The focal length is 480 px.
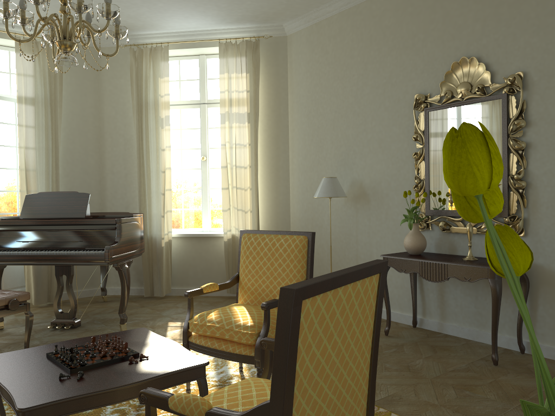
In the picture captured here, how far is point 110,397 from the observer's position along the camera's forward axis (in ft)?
7.07

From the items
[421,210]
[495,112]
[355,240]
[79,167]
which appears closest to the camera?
[495,112]

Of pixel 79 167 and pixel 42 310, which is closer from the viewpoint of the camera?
pixel 42 310

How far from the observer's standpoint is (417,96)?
4734mm

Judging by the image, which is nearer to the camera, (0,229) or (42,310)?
(0,229)

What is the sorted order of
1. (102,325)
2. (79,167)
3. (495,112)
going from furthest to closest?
(79,167) > (102,325) > (495,112)

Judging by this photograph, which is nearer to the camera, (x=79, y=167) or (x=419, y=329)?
(x=419, y=329)

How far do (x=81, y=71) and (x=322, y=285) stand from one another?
6314 millimetres

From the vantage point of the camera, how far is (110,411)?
3010 mm

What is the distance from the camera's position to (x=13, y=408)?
2.12 meters

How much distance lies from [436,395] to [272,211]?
12.1 feet

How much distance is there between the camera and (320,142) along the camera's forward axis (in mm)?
5952

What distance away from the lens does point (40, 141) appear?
20.3ft

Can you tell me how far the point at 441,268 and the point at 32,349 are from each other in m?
3.07

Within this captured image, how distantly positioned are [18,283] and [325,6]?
523 cm

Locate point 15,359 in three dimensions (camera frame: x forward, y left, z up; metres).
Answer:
(2.55, 1.39, -0.81)

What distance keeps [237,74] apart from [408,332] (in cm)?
384

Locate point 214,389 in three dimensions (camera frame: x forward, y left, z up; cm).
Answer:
(333, 43, -126)

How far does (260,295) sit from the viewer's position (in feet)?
11.4

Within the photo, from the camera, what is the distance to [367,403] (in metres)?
1.82

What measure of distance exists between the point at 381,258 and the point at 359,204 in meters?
0.67

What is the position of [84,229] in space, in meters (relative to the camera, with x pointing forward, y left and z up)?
(4.77, 1.91, -0.22)

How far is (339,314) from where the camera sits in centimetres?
154
